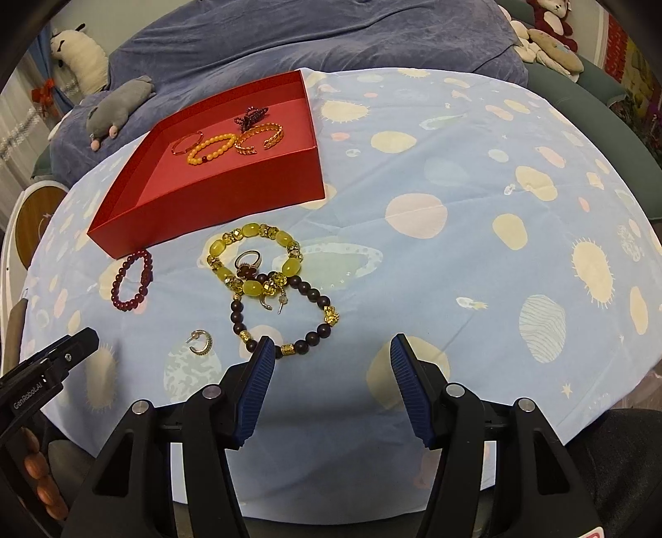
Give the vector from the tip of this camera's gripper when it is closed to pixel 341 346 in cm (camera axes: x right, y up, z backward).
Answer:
(0.4, -0.2, -1.4)

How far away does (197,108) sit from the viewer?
0.935 ft

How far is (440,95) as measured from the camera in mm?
287

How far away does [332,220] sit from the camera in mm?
186

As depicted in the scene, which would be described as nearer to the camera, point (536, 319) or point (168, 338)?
point (536, 319)

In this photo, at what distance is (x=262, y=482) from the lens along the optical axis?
108mm

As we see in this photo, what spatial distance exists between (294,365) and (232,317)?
0.052 meters

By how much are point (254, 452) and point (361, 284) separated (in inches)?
4.82

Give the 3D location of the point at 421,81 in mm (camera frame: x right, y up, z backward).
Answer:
(150, 331, -319)

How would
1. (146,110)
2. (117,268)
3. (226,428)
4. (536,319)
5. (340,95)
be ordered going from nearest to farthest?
(226,428) → (536,319) → (117,268) → (340,95) → (146,110)

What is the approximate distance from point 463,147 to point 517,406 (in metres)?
0.247

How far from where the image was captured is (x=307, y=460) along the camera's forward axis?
11.4 cm

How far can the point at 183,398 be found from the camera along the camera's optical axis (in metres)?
0.136

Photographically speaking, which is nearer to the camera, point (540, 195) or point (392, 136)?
point (540, 195)

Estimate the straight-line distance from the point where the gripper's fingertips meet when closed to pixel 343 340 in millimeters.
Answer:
17

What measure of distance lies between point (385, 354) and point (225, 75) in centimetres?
102.9

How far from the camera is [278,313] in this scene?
0.519 ft

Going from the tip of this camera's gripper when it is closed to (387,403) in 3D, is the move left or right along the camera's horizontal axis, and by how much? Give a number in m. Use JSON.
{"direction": "right", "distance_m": 0.028}

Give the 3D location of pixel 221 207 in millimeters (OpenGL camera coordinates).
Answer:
(-87, 56, -184)

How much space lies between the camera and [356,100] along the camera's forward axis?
0.944 ft

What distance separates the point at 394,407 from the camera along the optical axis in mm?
123

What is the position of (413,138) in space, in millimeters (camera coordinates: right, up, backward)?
(85, 147, -231)

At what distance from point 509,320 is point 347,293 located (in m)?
0.108

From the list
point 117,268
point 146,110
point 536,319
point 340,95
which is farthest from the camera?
point 146,110

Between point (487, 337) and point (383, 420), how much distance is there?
3.09 inches

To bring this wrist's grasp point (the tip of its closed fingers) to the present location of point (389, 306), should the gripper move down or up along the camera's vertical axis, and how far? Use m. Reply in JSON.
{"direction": "up", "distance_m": 0.020}

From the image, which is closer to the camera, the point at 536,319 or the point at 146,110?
the point at 536,319
